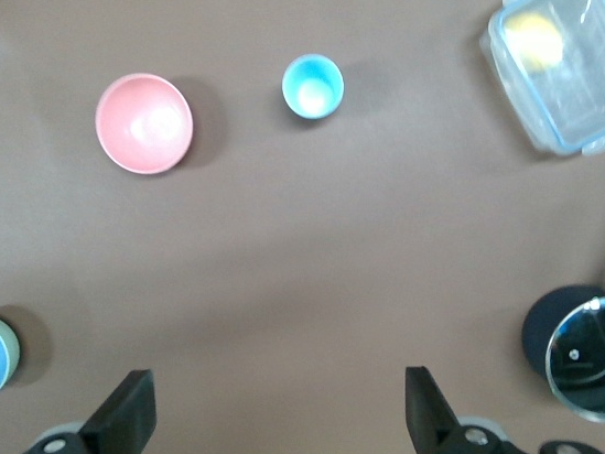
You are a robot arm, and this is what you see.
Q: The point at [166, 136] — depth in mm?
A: 622 mm.
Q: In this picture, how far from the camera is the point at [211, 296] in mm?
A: 667 mm.
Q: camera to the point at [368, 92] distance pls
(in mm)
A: 608 mm.
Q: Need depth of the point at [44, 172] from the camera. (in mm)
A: 659 mm.
